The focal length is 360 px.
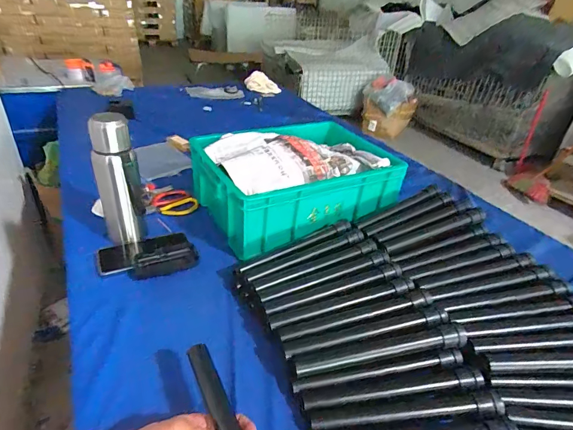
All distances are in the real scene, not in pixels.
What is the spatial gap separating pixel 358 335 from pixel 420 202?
38.4 centimetres

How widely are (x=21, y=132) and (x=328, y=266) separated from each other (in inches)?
56.37

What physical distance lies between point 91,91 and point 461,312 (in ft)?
4.982

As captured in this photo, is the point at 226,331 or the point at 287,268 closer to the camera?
the point at 226,331

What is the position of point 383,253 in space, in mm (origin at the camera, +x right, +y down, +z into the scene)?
(175, 70, 658)

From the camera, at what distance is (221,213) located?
0.835 m

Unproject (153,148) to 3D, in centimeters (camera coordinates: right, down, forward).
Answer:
(-38.0, -19.0, 103.8)

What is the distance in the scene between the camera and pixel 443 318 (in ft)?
1.754

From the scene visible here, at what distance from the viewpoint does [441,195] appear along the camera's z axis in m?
0.784

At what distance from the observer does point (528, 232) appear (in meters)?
0.827

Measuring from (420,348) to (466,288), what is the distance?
17.6cm

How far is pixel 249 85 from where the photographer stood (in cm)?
167.3

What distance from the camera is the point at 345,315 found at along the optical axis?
0.543 m

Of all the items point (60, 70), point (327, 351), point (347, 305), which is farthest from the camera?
point (60, 70)

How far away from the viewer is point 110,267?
64.6 cm

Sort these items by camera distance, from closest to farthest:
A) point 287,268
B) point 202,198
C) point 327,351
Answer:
1. point 327,351
2. point 287,268
3. point 202,198

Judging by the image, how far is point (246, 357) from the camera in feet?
1.640

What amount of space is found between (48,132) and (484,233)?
156.5 centimetres

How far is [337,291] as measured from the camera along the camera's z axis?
1.912ft

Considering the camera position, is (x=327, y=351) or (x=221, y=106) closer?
(x=327, y=351)

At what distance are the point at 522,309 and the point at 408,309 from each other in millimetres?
192

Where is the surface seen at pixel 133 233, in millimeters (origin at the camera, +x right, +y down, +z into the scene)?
(-286, 34, 681)

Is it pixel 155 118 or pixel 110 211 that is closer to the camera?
pixel 110 211
